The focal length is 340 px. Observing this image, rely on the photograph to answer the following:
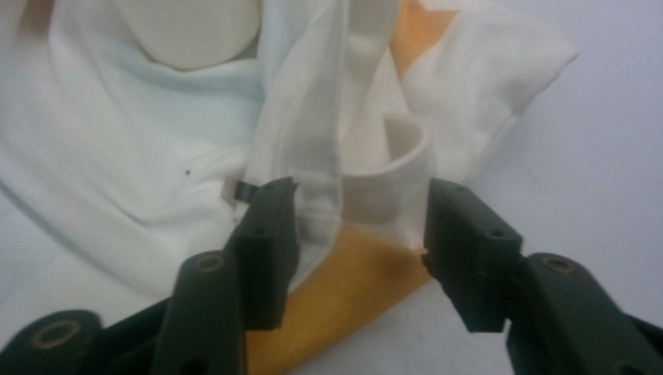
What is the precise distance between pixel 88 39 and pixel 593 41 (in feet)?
1.013

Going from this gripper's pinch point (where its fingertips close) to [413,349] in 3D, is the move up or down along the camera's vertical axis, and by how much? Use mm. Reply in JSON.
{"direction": "down", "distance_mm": 62}

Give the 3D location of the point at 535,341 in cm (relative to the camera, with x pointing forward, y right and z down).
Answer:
(6.0, 3.6, 2.8)

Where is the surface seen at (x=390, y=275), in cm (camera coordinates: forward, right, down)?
(12.3, 2.1, 3.2)

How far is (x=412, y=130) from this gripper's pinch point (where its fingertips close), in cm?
3.6

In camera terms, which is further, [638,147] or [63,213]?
[638,147]

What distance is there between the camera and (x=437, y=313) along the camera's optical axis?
149 mm

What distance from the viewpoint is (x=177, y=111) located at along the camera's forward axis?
0.171 m

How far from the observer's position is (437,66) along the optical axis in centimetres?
15.5

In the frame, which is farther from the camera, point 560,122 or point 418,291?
point 560,122

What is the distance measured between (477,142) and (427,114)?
2.4cm

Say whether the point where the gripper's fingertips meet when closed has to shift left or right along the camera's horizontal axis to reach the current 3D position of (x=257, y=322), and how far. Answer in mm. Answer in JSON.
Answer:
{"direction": "left", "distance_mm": 25}

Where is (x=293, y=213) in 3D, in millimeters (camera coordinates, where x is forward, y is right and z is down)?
(92, -10, 7)

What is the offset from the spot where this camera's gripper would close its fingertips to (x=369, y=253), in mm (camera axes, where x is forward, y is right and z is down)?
(10, 5, 17)

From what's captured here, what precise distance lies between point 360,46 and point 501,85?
0.070 meters

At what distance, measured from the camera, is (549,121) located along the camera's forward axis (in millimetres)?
198

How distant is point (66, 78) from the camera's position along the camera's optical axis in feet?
0.560

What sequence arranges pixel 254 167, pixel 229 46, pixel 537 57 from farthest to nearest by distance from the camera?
pixel 229 46 → pixel 537 57 → pixel 254 167

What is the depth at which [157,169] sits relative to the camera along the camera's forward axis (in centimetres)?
15.8

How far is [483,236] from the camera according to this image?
0.234 feet

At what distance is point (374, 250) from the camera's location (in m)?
0.122

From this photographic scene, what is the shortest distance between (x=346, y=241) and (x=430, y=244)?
33 mm

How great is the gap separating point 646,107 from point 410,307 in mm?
195

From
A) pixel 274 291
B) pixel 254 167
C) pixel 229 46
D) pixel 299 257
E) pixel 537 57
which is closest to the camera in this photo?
pixel 274 291

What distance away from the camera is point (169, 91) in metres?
0.174
